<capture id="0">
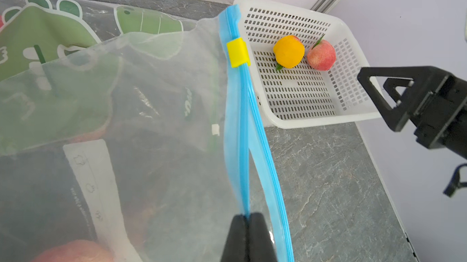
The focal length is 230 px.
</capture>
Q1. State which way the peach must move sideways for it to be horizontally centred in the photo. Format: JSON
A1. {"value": "left"}

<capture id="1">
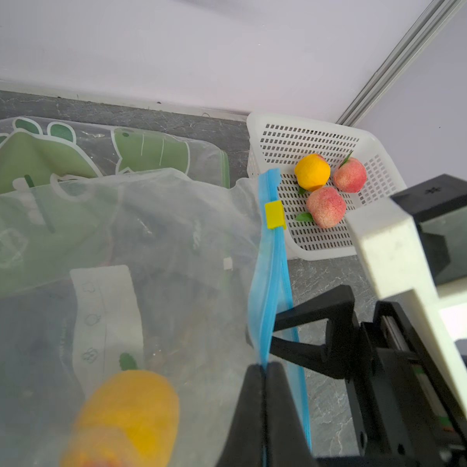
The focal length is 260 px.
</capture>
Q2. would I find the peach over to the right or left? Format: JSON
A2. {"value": "right"}

